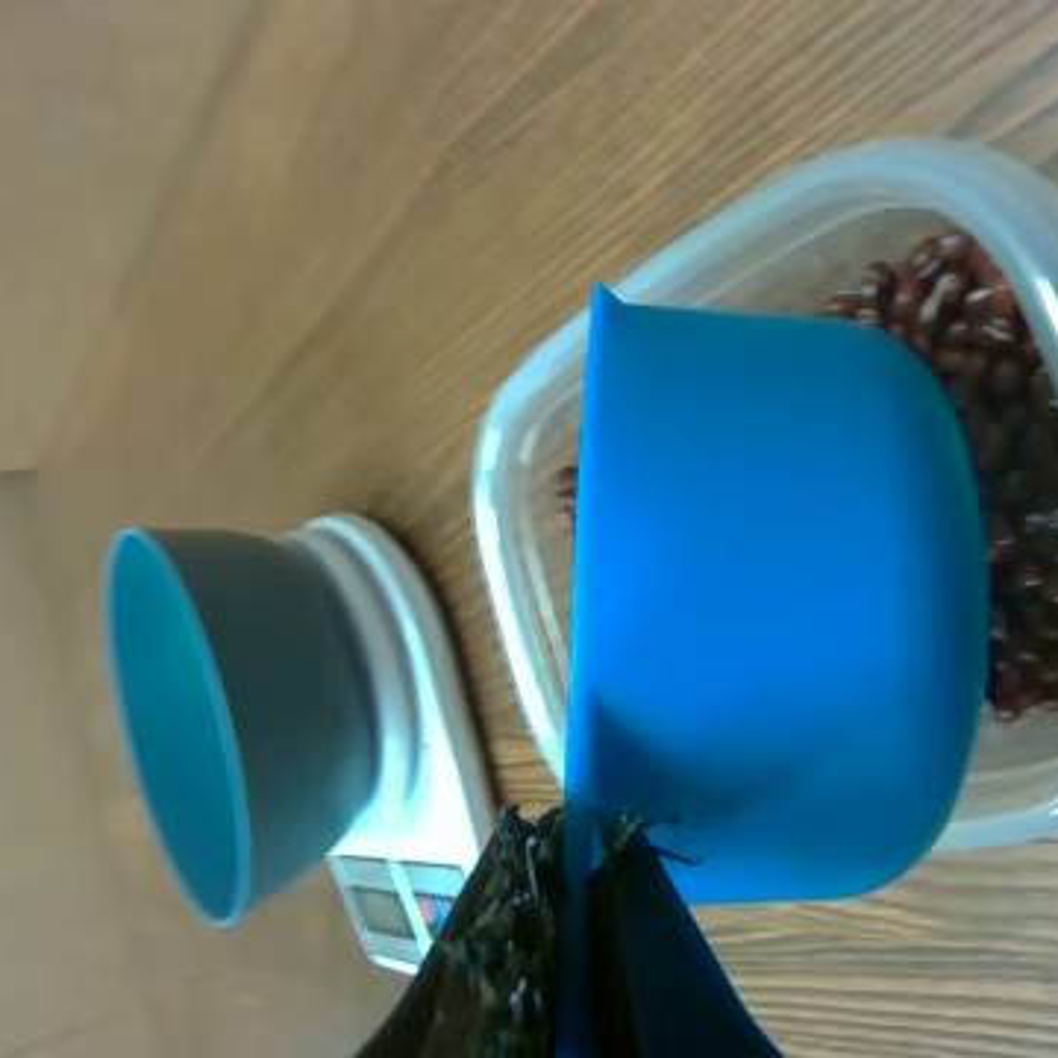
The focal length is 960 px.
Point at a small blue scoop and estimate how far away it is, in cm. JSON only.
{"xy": [783, 545], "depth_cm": 10.8}
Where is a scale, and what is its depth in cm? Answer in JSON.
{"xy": [404, 856], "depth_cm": 43.1}
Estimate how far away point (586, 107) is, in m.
0.304
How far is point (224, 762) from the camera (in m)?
0.466
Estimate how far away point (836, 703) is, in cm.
10.6
